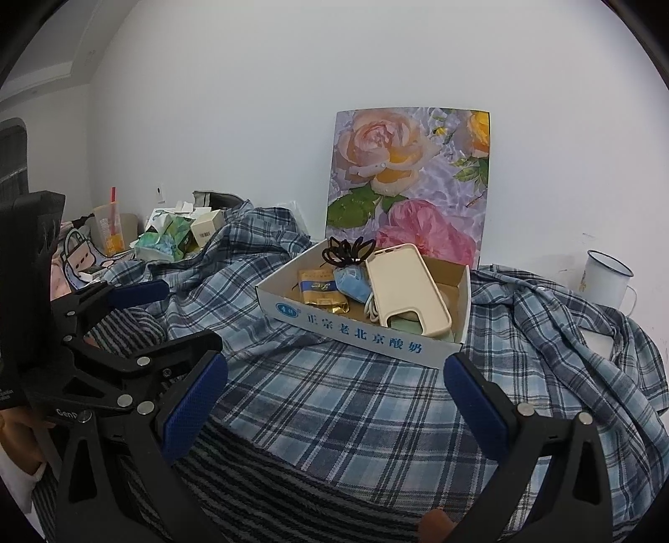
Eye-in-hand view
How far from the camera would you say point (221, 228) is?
Roughly 48.1 cm
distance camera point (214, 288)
Roughly 37.0 cm
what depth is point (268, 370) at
Roughly 23.8 cm
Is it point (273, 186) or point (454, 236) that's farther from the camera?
Point (273, 186)
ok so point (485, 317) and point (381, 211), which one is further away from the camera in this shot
Point (381, 211)
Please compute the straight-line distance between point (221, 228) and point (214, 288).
Roughly 16.8 cm
